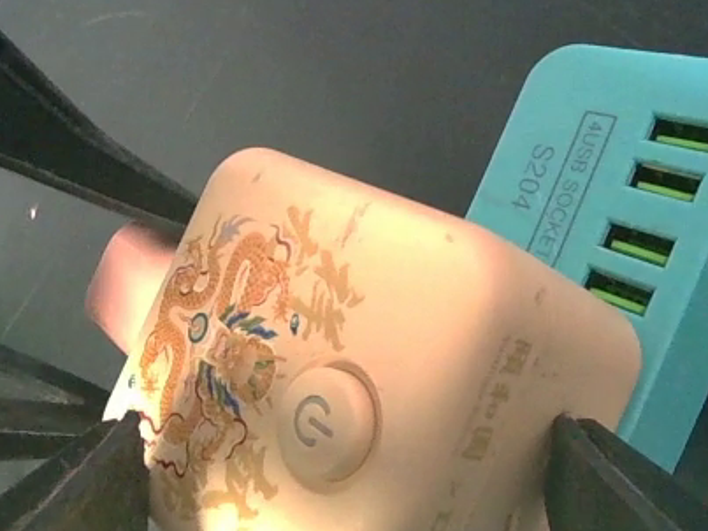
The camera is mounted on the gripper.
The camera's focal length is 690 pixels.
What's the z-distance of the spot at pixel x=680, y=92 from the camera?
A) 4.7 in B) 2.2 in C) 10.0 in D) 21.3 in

A) 4.7 in

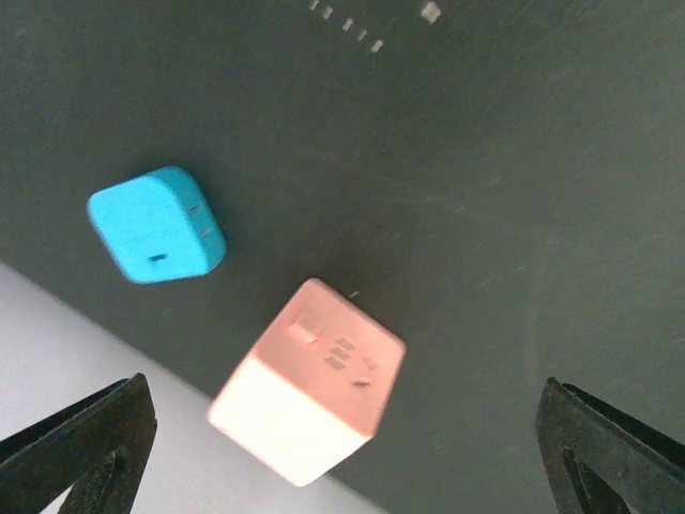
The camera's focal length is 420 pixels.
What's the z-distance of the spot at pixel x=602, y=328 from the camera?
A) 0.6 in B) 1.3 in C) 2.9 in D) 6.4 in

D) 6.4 in

